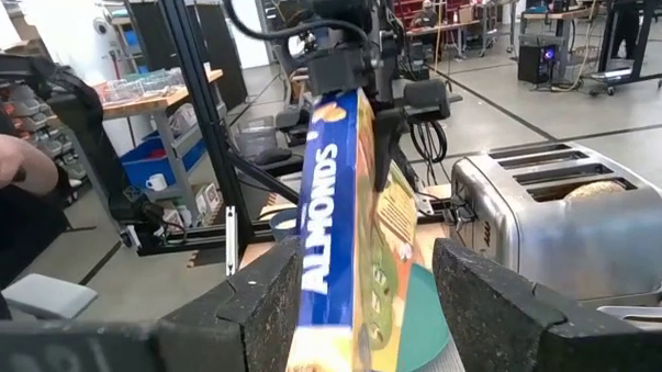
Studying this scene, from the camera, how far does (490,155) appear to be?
669 mm

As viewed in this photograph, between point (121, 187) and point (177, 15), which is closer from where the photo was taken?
point (177, 15)

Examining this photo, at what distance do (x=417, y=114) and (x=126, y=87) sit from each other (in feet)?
9.61

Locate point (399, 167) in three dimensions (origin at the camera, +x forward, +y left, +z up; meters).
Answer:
(0.407, -0.078, 0.021)

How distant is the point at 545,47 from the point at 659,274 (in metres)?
5.42

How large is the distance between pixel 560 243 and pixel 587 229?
0.04m

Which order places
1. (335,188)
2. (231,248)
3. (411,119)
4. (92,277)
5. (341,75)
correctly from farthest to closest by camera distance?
1. (92,277)
2. (231,248)
3. (411,119)
4. (341,75)
5. (335,188)

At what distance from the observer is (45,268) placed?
2.90m

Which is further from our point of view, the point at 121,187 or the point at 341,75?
the point at 121,187

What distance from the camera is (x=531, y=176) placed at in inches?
22.31

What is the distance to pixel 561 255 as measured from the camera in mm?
485

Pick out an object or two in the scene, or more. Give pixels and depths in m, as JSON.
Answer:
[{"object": "toaster", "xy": [579, 234], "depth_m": 0.476}]

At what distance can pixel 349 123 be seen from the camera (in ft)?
1.03

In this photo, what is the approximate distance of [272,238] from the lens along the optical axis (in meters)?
0.89

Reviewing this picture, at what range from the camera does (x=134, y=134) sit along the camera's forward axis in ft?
11.74

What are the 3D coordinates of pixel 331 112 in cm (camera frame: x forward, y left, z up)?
(33.0, 0.0, 6.7)

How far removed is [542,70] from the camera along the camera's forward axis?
4.91m
